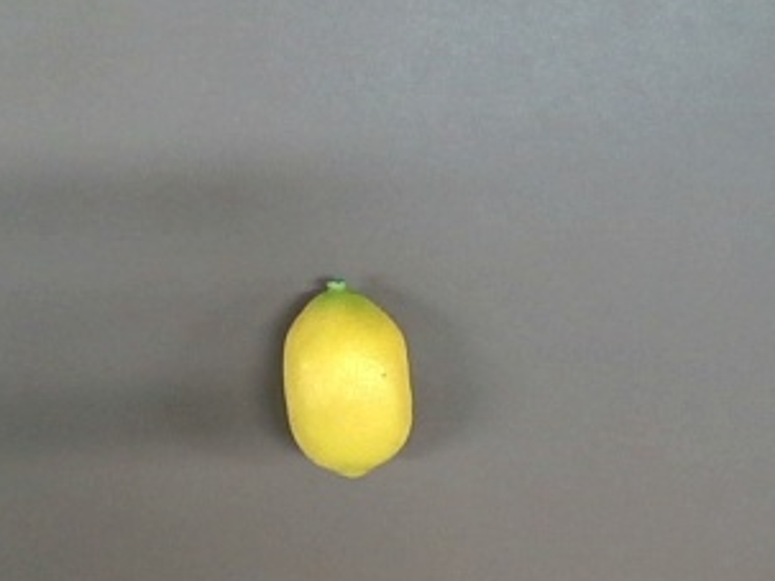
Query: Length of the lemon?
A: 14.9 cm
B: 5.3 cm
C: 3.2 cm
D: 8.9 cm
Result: D
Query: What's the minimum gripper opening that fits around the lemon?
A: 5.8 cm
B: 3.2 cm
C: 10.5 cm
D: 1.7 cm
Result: A
